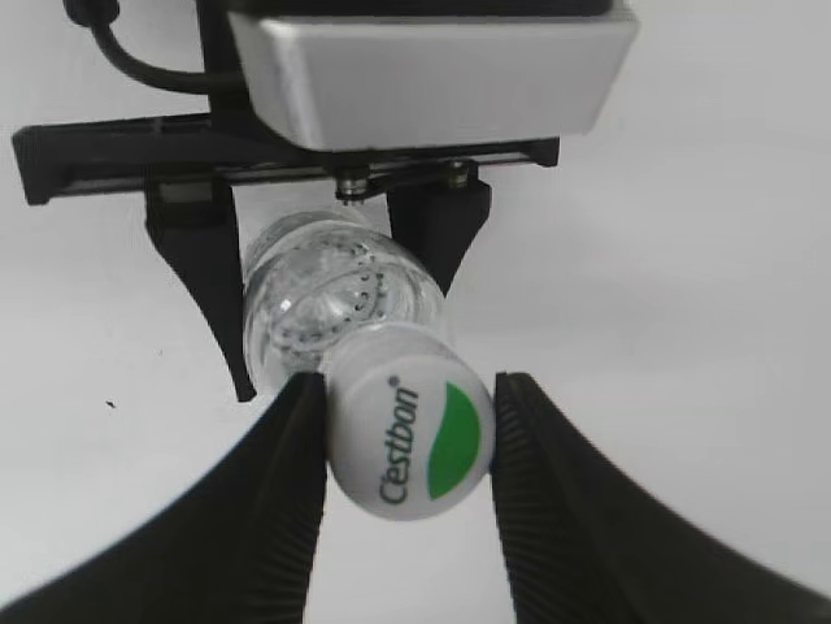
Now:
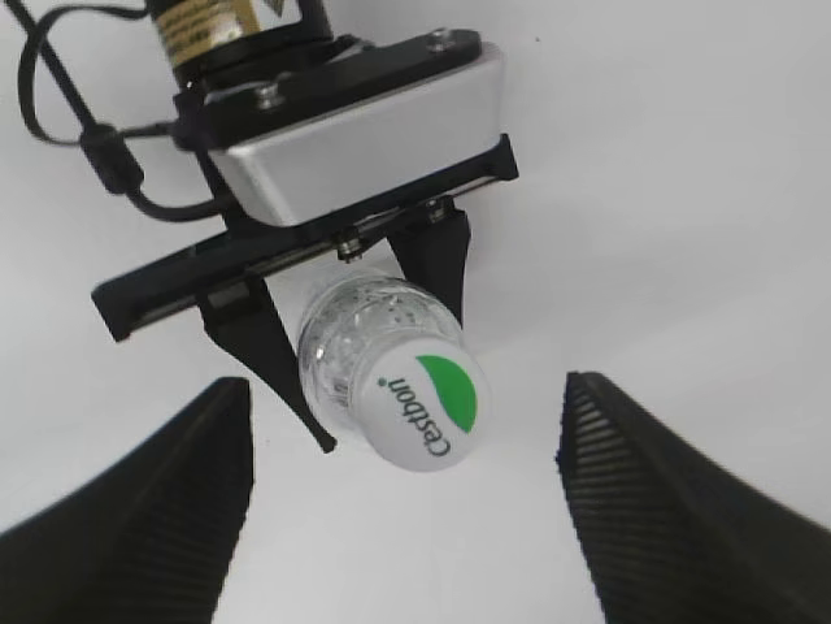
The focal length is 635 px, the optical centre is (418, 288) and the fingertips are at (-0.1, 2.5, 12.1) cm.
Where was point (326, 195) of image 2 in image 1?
[372, 125]
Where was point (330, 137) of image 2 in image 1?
[402, 49]
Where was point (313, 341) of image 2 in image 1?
[279, 284]
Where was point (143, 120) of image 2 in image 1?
out of view
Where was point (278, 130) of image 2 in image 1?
[338, 19]
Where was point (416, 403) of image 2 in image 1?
[408, 429]
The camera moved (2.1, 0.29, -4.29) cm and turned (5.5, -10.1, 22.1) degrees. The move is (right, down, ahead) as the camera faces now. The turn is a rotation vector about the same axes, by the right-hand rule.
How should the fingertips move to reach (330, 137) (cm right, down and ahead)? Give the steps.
Match in image 1: (402, 49)
Lens distortion: small
With the camera's turn undone = (402, 49) rotated by (-5.5, 10.1, -22.1) degrees = (436, 117)
Shift in x = 436 - 330 = 106 px
Pixels from centre = 436 - 418 = 18 px
Depth = (focal length · move right - pixels from centre · move ahead) / shift = (635 · 2.1 - 18 · (-4.29)) / 106 = (1333.5 - (-77.22)) / 106 = 1410.72 / 106 = 13.3 cm
Right of the camera = (x - centre x) · depth / focal length = (330 - 418) · 13.3 / 635 = -1.8 cm
Down from the camera = (y - centre y) · depth / focal length = (137 - 288) · 13.3 / 635 = -3.2 cm
Offset = (right, down, depth) - fingertips = (-1.8, -3.2, 13.3) - (-0.1, 2.5, 12.1) = (-1.7, -5.7, 1.2) cm
Between the fingers? no
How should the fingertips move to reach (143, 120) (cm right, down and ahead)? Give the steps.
Match in image 1: out of view, so can't triangulate
Estimated depth ≈ 28.9 cm
Right of the camera = (x - centre x) · depth / focal length = (143 - 418) · 28.9 / 635 = -12.5 cm
Down from the camera = (y - centre y) · depth / focal length = (120 - 288) · 28.9 / 635 = -7.6 cm
Offset = (right, down, depth) - fingertips = (-12.5, -7.6, 28.9) - (-0.1, 2.5, 12.1) = (-12.4, -10.1, 16.8) cm
Between the fingers? no
